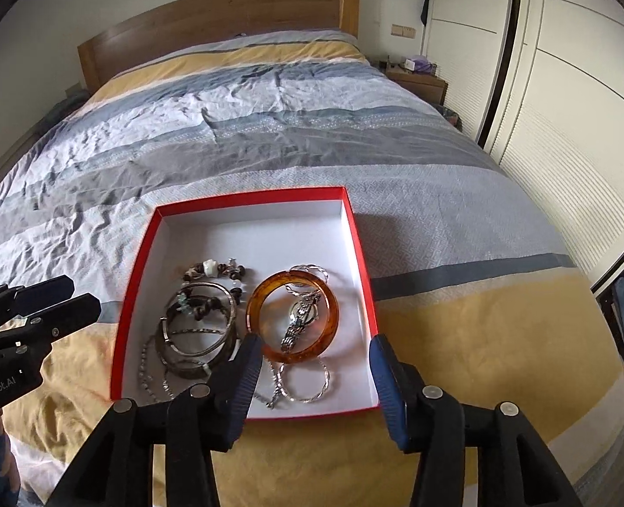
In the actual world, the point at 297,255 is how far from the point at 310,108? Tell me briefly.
Just about 41.6 cm.

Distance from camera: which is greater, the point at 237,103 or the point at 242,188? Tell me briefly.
The point at 237,103.

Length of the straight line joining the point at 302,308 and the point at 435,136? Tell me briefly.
Best guess: 42.0 cm.

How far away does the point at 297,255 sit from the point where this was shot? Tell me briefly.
Maybe 25.7 cm.

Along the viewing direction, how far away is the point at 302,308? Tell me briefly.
I'd say 21.7 cm.

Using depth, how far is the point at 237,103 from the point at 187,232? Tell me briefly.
Looks like 46.2 cm.

